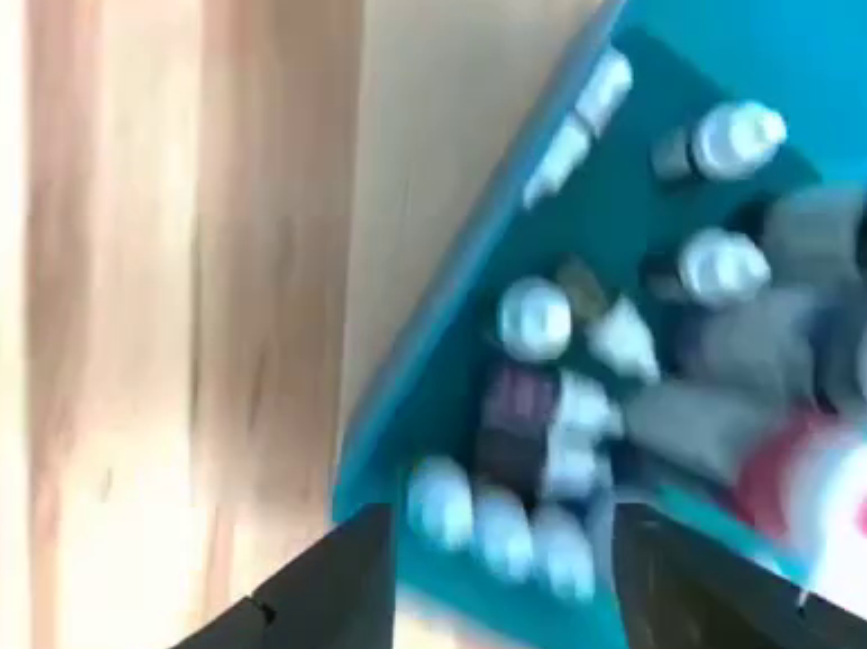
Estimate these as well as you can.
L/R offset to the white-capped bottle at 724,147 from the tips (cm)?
6.1 right
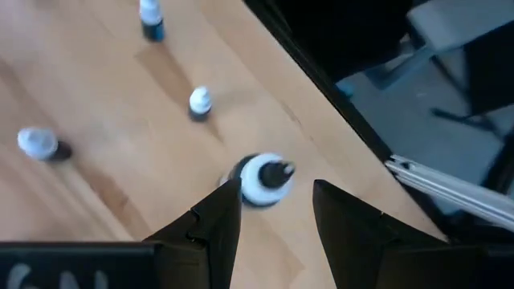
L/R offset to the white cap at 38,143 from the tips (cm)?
15.0 left
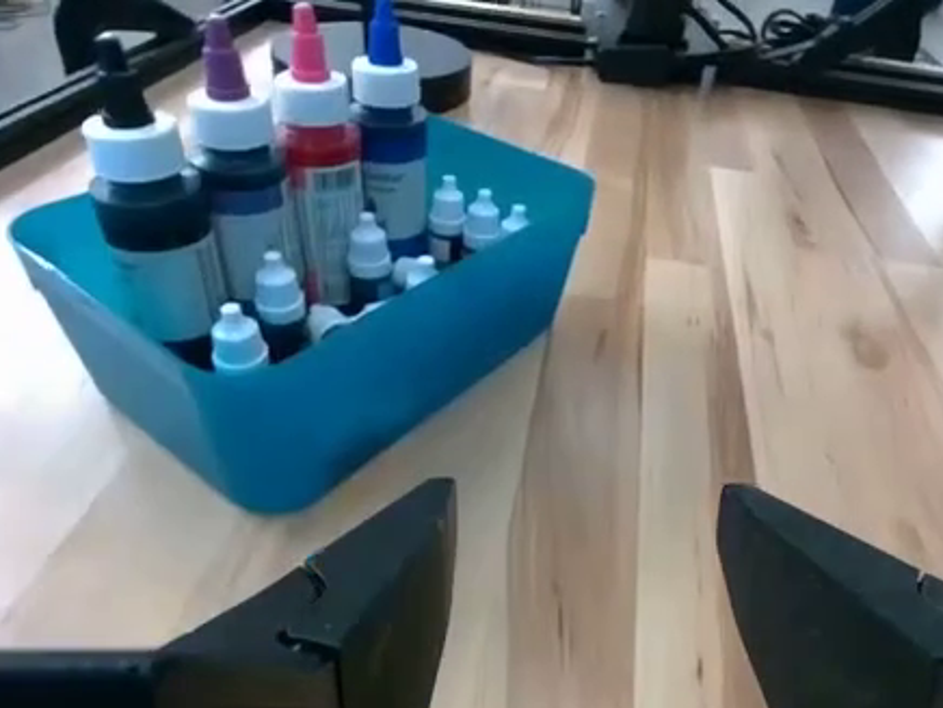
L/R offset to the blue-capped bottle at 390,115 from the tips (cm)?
7.2 left
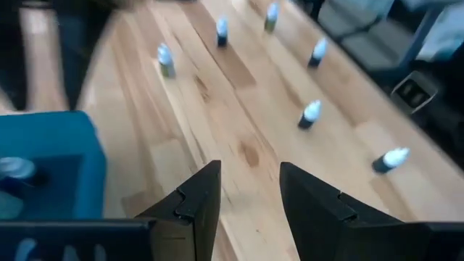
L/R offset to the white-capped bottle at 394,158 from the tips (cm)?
17.3 right
